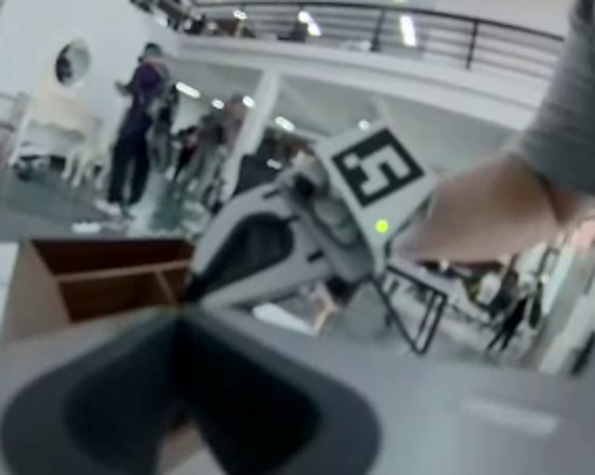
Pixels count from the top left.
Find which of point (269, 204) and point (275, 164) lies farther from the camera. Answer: point (275, 164)
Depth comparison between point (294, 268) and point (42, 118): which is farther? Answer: point (42, 118)
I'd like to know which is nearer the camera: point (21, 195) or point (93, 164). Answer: point (21, 195)
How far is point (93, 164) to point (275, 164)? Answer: 2.09 m
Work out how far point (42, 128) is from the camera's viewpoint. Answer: 2.44 m
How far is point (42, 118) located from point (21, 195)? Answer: 1.09 m
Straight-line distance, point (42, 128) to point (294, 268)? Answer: 3.61 m
